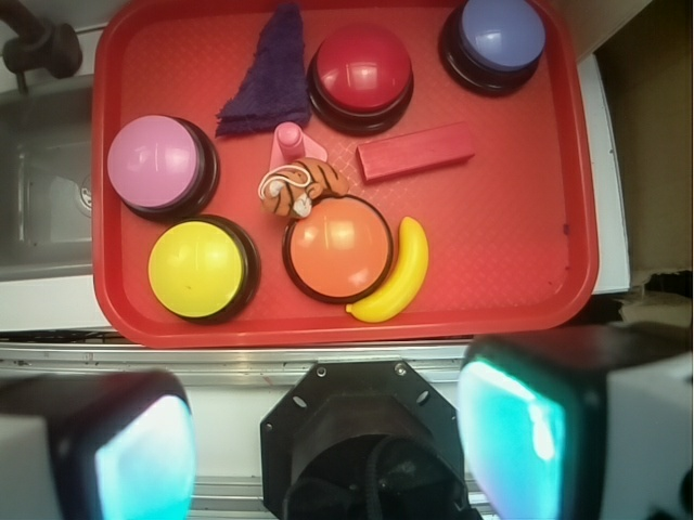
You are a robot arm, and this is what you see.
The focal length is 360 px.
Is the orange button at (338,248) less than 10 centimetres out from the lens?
No

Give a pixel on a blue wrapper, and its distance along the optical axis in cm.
Not found

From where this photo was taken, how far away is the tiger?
23.7 centimetres

